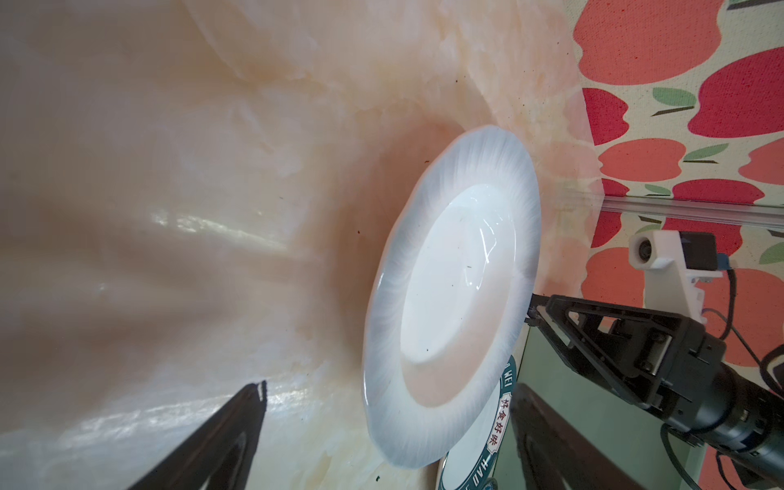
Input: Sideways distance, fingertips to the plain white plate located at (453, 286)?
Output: 5.5 cm right.
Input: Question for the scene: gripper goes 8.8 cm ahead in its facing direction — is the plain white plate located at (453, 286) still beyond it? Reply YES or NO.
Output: YES.
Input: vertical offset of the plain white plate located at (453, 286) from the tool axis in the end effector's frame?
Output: 4.7 cm down.
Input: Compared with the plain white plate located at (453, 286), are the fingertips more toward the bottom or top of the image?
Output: Bottom.
